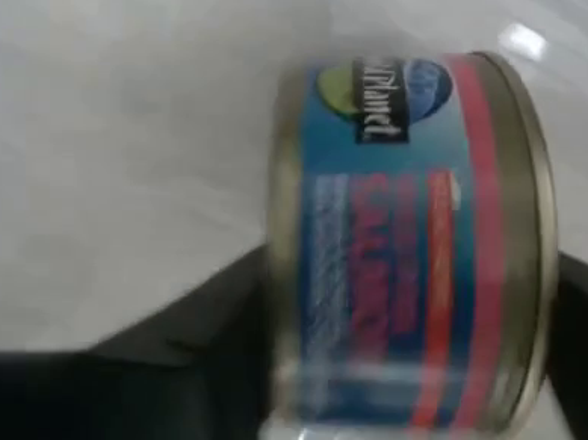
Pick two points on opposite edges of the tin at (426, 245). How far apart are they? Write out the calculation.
Actual size ≈ 4.6 cm
Endpoints: (269, 245), (555, 245)
Apparent size = 555 − 269 = 286 px
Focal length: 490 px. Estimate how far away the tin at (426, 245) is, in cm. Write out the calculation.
Depth = focal length × actual size ÷ apparent size = 490 × 4.6 ÷ 286 = 7.9 cm
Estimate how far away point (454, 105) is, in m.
0.088
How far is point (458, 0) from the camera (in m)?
0.143
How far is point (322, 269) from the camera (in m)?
0.076
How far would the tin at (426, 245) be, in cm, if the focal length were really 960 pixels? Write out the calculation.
Depth = focal length × actual size ÷ apparent size = 960 × 4.6 ÷ 286 = 15.4 cm
